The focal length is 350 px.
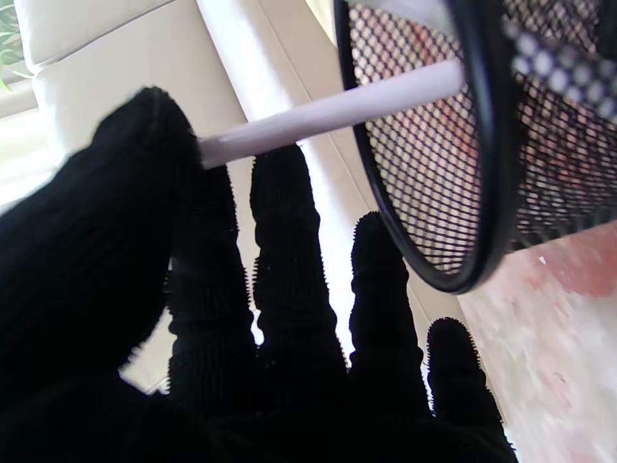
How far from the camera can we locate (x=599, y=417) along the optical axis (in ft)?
0.682

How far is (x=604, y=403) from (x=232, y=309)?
22.5 cm

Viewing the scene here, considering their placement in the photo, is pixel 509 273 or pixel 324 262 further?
pixel 324 262

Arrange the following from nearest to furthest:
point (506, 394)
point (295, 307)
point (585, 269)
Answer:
point (295, 307)
point (585, 269)
point (506, 394)

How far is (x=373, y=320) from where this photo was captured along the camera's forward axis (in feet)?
0.406

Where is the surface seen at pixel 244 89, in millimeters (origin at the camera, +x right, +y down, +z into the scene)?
(-78, -171, 424)

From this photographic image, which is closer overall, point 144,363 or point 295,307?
point 295,307

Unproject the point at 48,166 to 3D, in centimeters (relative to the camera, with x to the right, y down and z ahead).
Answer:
(-30.2, -7.6, 39.7)

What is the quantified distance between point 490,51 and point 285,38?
440 mm

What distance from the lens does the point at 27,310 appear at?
0.047 meters

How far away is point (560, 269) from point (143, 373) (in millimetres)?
355

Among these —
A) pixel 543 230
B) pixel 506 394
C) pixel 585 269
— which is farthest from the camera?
pixel 506 394

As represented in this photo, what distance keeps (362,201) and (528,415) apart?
0.805 ft

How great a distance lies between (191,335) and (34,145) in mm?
436

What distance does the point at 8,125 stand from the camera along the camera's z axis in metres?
0.406

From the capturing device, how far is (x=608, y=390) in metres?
0.195

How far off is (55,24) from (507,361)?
2.079 ft

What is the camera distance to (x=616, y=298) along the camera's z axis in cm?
17.2

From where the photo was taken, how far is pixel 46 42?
427mm

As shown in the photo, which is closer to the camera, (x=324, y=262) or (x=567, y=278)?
(x=567, y=278)

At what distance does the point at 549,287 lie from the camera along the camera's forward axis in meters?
0.222

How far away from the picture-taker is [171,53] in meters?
0.439

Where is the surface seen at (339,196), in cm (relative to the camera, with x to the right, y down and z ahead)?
(3.4, -3.9, 39.1)
